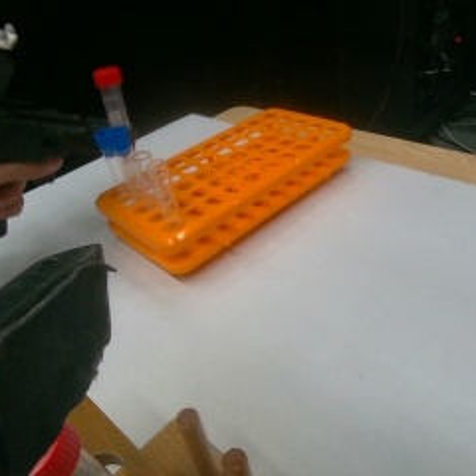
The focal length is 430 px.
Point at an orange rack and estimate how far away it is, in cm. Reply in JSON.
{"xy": [244, 173], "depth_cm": 39.8}
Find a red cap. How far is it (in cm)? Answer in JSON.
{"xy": [106, 74], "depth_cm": 35.2}
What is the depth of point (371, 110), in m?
1.59
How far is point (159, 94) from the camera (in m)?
1.25
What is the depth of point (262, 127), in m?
0.48
